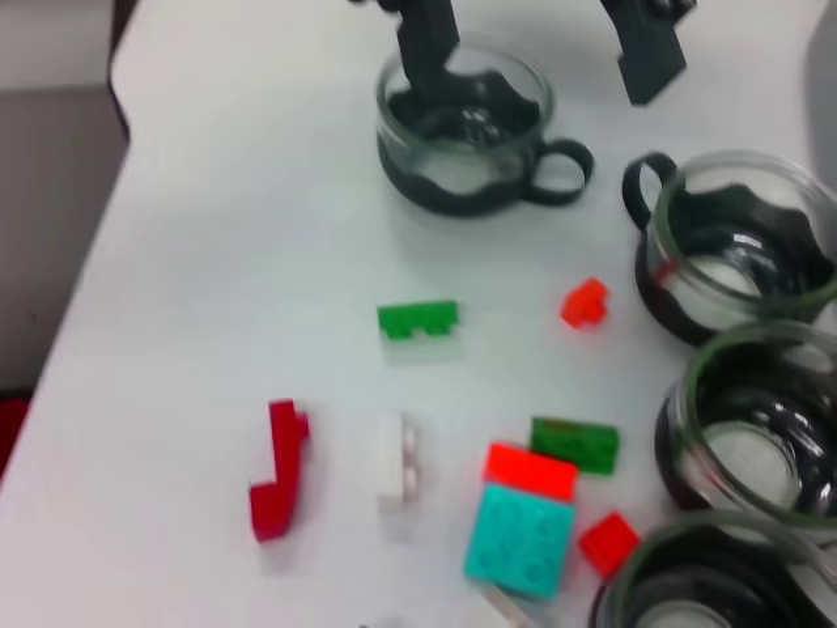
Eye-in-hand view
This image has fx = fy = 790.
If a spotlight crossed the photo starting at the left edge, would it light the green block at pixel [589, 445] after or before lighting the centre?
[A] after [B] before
[A]
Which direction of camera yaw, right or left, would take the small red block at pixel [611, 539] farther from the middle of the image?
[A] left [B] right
[A]
